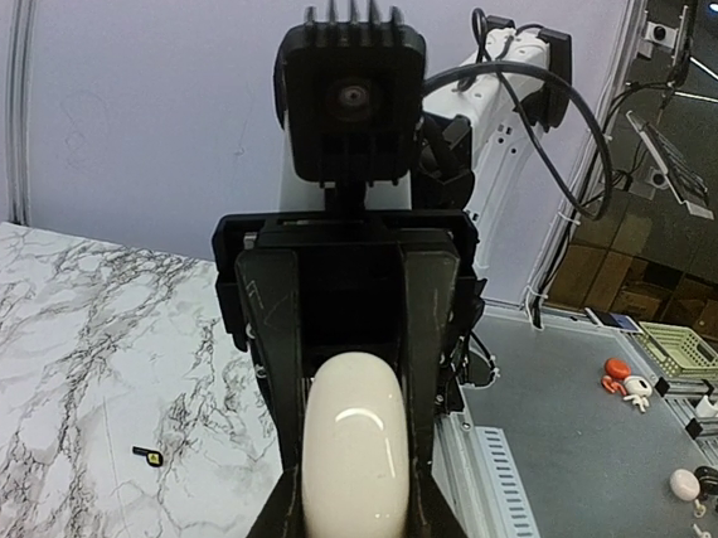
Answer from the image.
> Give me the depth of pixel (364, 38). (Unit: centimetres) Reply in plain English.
Pixel (364, 38) lies at roughly 9.0 centimetres from the camera.
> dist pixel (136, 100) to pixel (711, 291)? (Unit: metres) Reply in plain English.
A string stretched from pixel (136, 100) to pixel (711, 291) would measure 4.073 metres.
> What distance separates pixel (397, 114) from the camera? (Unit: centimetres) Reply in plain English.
The camera sees pixel (397, 114) at a depth of 11.2 centimetres.
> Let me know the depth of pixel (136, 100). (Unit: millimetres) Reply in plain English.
The distance between the lens and pixel (136, 100) is 599 millimetres.
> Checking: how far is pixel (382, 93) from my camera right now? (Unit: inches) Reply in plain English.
Looking through the camera, pixel (382, 93) is about 4.1 inches away.
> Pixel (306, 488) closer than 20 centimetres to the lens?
Yes
